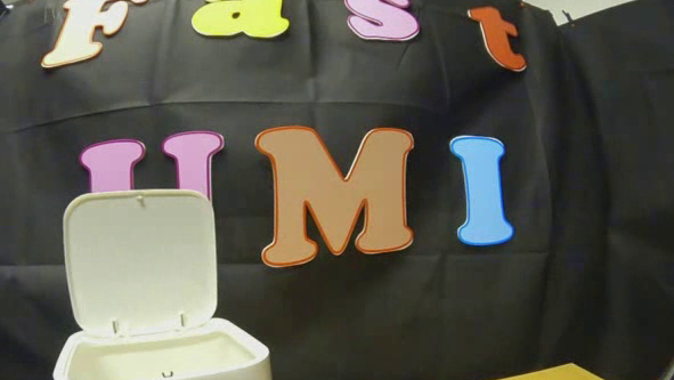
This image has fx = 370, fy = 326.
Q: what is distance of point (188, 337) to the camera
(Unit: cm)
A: Approximately 37.5 centimeters
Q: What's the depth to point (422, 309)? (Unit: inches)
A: Approximately 28.4 inches
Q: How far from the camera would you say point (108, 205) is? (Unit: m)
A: Approximately 0.351 meters
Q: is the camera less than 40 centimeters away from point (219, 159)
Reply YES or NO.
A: NO
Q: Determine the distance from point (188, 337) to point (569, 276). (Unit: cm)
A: Approximately 86.5 centimeters
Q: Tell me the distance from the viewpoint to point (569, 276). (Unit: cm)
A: Approximately 75.2 centimeters
